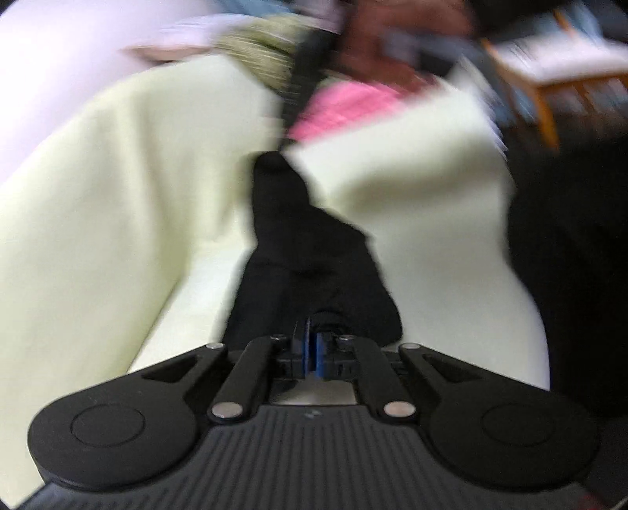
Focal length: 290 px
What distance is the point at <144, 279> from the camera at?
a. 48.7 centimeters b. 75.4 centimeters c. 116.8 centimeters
a. 48.7 centimeters
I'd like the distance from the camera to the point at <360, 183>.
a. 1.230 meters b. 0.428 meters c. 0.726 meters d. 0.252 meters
b. 0.428 meters
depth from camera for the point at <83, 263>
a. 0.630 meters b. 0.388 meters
b. 0.388 meters
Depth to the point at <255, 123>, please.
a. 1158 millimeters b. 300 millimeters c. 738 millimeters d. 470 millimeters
c. 738 millimeters
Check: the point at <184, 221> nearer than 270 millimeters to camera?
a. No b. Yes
a. No
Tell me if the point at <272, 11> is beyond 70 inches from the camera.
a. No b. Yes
a. No
